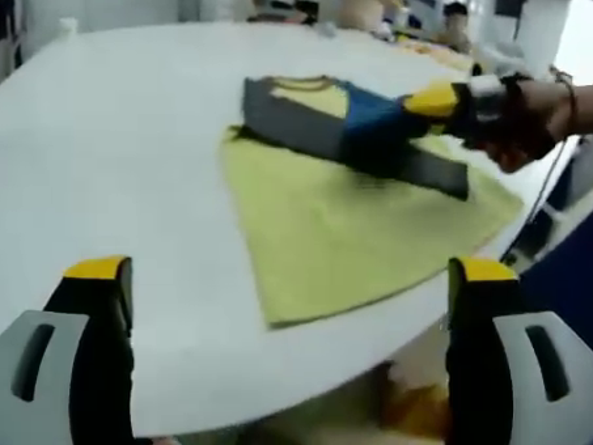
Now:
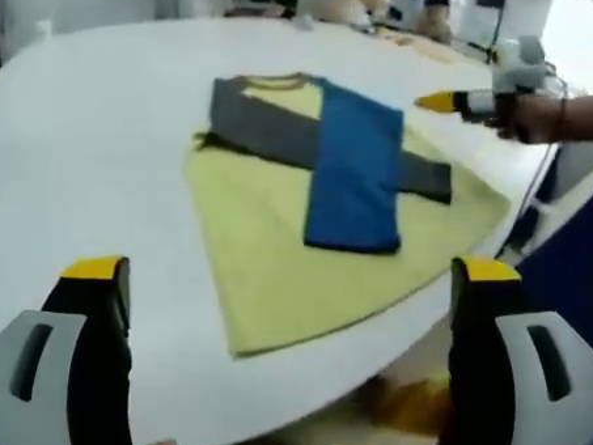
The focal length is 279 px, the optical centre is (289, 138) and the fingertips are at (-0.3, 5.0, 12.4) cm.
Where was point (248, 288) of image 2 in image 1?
[281, 266]
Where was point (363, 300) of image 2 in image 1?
[388, 280]
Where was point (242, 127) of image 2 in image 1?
[273, 122]
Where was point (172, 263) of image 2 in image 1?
[205, 246]
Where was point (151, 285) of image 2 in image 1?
[183, 267]
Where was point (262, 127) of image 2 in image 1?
[291, 123]
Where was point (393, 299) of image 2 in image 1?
[417, 279]
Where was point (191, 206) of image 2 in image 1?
[226, 192]
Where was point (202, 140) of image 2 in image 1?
[236, 132]
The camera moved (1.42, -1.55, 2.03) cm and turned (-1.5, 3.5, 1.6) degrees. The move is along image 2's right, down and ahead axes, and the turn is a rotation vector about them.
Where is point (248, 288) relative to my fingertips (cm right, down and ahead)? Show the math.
Match in image 1: (281, 266)
Lens distortion: too large to triangulate
Depth by eye: about 18.3 cm
Right of the camera: about -3.0 cm
Down from the camera: about 11.0 cm
Offset = (right, down, depth) - fingertips = (-3.0, 11.0, 18.3) - (-0.3, 5.0, 12.4) = (-2.7, 6.0, 5.9) cm
Between the fingers? no
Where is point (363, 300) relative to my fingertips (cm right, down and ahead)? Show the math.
Match in image 1: (388, 280)
Lens distortion: too large to triangulate
Depth by eye: about 18.4 cm
Right of the camera: about 5.7 cm
Down from the camera: about 12.5 cm
Offset = (right, down, depth) - fingertips = (5.7, 12.5, 18.4) - (-0.3, 5.0, 12.4) = (6.0, 7.5, 6.0) cm
Between the fingers? no
